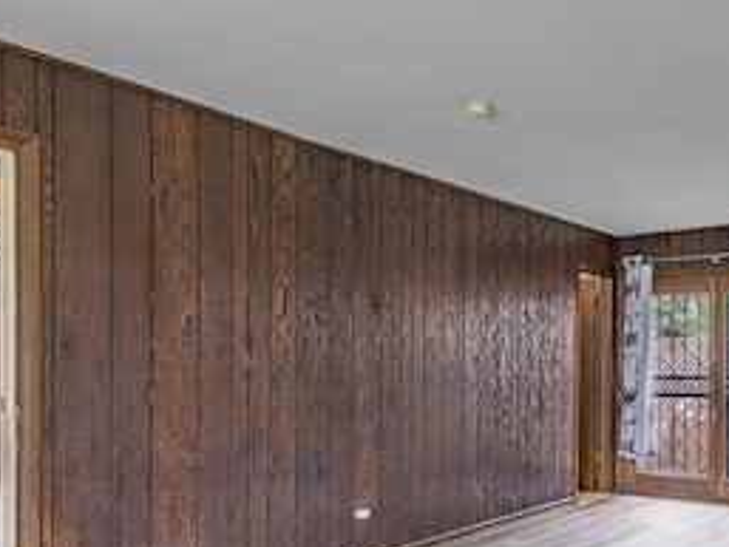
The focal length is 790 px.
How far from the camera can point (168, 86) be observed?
3.63 m

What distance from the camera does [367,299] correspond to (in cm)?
454

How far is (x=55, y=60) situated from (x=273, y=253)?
1.22m

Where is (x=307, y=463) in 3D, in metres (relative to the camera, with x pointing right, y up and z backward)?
(-0.27, -1.01, -4.12)

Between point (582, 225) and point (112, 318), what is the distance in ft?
13.7

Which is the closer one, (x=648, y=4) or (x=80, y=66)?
(x=648, y=4)

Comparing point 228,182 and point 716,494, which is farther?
point 716,494

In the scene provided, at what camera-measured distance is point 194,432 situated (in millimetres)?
3669

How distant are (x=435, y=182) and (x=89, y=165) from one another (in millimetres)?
2243

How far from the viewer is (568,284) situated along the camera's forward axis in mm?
6346

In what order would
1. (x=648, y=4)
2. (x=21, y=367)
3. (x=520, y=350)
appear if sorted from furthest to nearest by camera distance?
(x=520, y=350) > (x=21, y=367) > (x=648, y=4)

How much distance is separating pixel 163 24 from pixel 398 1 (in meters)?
0.84

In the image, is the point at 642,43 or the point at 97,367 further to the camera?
the point at 97,367

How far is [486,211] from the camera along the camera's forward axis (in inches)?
217

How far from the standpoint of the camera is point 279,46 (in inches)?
123

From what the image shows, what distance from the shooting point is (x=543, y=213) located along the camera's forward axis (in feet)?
19.8

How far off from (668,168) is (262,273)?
242 centimetres

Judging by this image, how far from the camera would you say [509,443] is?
5553 millimetres

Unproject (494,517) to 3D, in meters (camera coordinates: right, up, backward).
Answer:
(0.94, -1.74, -5.35)

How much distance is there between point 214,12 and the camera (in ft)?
9.40

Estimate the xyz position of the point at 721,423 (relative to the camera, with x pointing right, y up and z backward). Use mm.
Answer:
(2988, -1248, -6080)

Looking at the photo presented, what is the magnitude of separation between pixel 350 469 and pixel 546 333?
7.73ft

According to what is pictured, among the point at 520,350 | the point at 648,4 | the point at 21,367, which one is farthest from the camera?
the point at 520,350
